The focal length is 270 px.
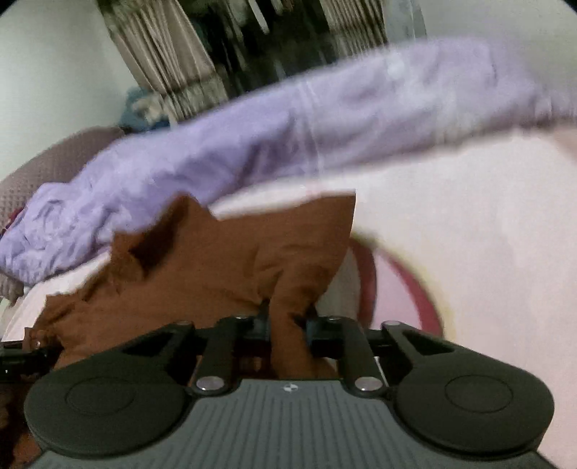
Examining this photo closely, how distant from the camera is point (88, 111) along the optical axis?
66.35 inches

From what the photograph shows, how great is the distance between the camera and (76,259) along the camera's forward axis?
0.476m

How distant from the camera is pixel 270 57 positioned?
248.3 centimetres

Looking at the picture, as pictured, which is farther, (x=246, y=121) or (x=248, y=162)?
(x=246, y=121)

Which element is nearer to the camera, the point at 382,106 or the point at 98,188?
the point at 382,106

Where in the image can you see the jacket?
(224, 260)

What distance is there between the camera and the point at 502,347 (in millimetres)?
113

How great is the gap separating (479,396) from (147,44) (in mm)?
2778

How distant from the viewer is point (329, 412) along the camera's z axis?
4.7 centimetres

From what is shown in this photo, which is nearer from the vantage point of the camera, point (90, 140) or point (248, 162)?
point (248, 162)

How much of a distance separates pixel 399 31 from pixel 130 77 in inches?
100.94

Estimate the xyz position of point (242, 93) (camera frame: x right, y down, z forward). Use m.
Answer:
(-0.522, -1.598, 2.537)

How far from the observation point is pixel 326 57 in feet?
8.116

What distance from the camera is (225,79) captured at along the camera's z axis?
203.2 centimetres

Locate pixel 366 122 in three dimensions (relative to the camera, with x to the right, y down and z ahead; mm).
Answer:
(100, -158, 318)

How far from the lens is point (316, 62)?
100.73 inches

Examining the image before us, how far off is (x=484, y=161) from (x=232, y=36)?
9.733 ft
